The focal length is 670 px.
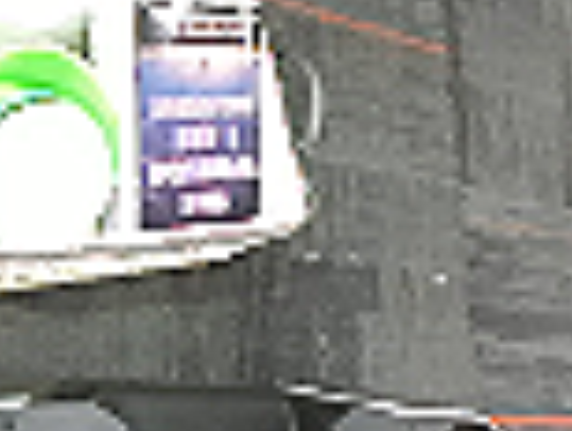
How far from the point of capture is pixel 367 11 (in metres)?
1.162

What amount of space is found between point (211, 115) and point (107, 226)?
6.54 inches

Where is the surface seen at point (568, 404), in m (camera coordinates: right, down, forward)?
(0.471, 0.325, 1.222)

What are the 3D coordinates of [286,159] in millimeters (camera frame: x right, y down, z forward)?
(-2, -62, 759)

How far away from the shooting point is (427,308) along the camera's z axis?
3.557ft

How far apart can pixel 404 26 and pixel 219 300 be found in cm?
61.8

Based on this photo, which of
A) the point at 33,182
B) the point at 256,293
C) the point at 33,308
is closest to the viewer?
the point at 33,182

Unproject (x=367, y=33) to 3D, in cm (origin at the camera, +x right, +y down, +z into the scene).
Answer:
(12.7, -29.6, 114.7)

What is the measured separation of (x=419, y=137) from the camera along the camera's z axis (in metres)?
1.162

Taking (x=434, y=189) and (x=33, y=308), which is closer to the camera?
(x=33, y=308)

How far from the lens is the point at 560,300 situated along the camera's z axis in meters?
1.275

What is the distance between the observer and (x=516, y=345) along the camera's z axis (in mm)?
1179

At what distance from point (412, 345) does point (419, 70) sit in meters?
0.469

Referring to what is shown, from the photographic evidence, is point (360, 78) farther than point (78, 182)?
Yes

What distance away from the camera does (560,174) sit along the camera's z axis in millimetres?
1363

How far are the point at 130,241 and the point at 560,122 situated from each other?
41.11 inches

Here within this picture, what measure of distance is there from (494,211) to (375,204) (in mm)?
266

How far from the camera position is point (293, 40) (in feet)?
3.459

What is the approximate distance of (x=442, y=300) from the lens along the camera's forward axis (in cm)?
110.5

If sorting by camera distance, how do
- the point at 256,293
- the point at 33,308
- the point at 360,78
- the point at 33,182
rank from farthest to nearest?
1. the point at 360,78
2. the point at 256,293
3. the point at 33,308
4. the point at 33,182

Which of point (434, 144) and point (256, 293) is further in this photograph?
point (434, 144)

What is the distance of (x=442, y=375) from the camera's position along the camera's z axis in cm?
106.6

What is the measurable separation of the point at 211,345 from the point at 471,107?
68.4 centimetres
